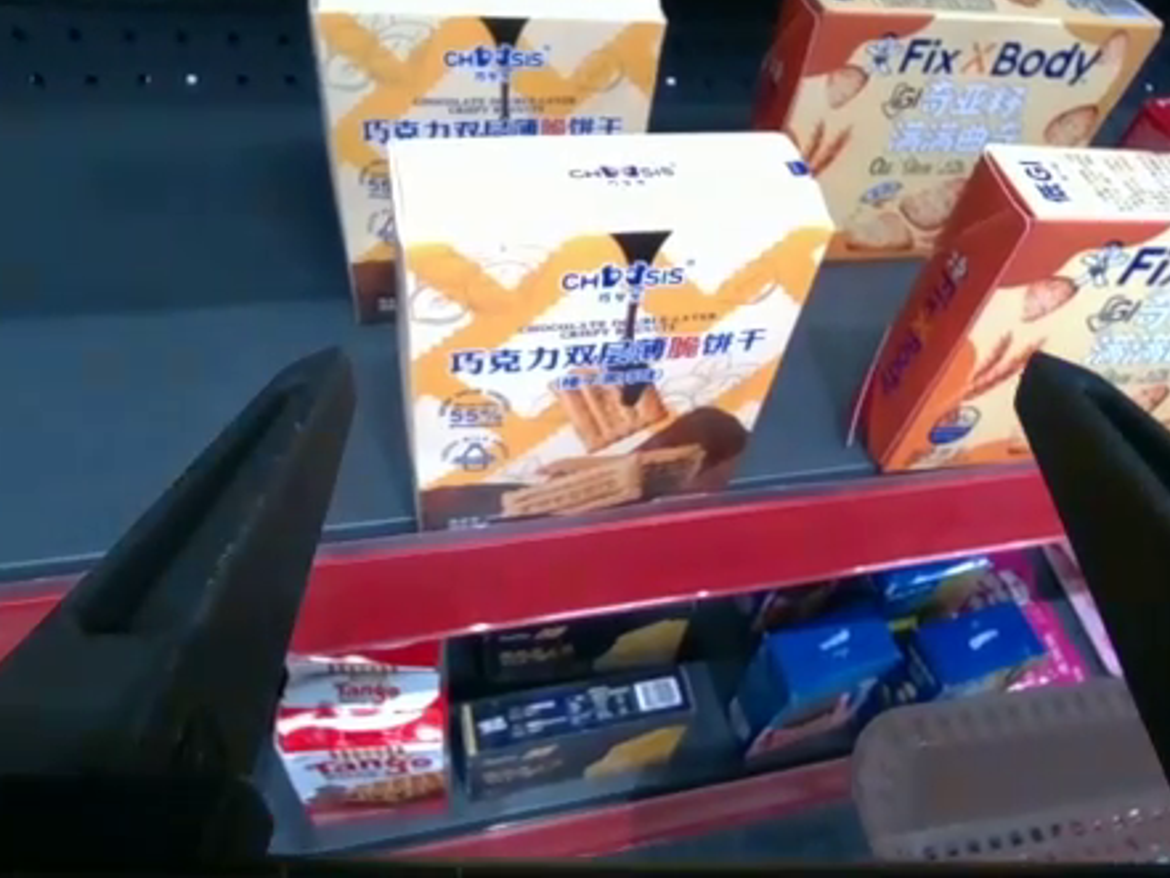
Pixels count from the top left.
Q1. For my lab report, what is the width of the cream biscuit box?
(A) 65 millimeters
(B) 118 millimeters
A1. B

